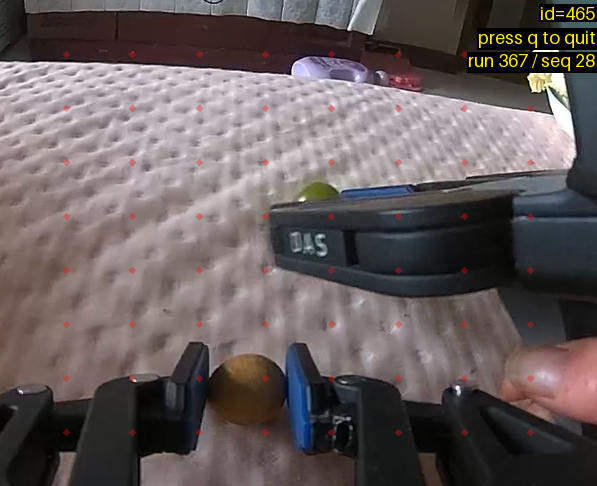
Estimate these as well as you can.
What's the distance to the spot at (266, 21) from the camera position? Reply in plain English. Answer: That's 1534 mm.
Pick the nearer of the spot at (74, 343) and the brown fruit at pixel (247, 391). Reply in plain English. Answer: That's the brown fruit at pixel (247, 391).
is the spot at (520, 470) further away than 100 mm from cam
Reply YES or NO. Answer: NO
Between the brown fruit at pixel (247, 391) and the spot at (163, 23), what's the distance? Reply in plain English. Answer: My estimate is 1611 mm.
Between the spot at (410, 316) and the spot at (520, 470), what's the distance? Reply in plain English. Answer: approx 150 mm
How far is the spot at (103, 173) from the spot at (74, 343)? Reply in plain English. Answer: It's about 115 mm.
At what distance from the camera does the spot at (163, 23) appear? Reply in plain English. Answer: 1498 mm from the camera.
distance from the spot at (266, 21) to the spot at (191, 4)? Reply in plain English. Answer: About 246 mm, straight-line.
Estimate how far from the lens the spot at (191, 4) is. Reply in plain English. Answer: About 1469 mm.
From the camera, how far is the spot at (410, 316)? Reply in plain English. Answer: About 215 mm.
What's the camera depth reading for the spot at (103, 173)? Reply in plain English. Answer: Looks like 257 mm.
